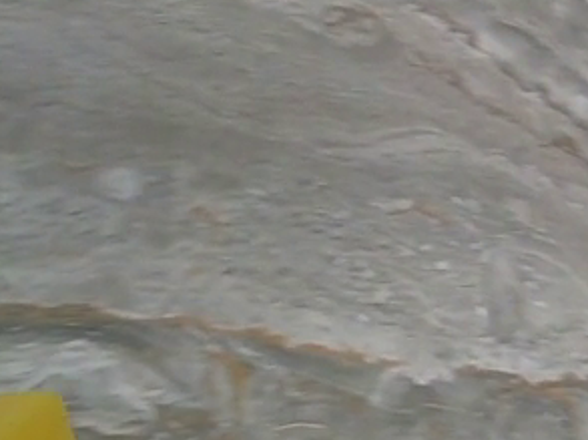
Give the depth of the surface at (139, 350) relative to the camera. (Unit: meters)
0.224

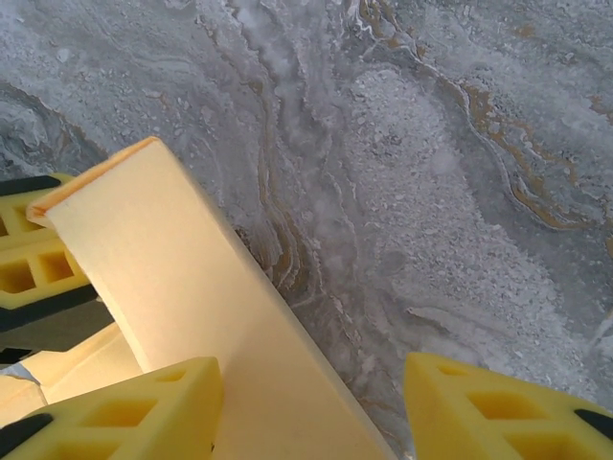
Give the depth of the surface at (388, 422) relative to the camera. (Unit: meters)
0.179

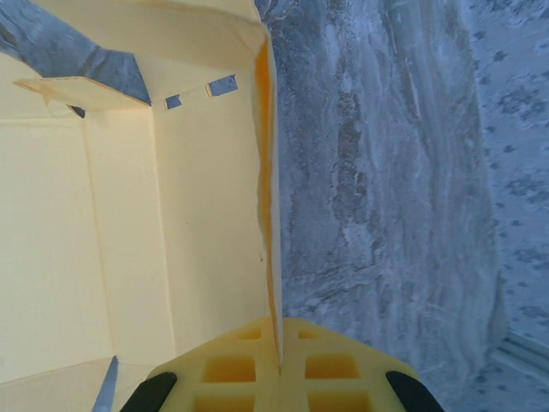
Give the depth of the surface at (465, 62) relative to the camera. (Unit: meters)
0.373

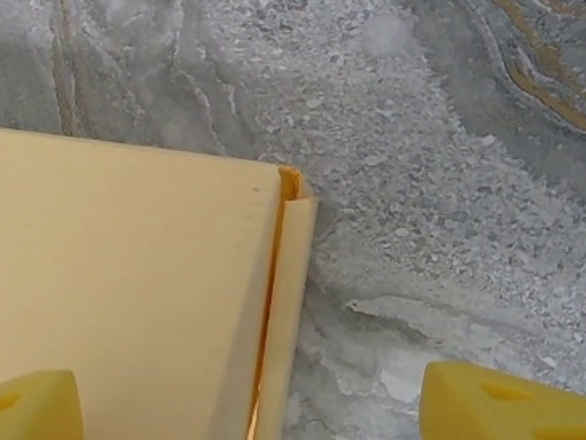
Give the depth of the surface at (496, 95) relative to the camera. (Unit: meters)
0.168

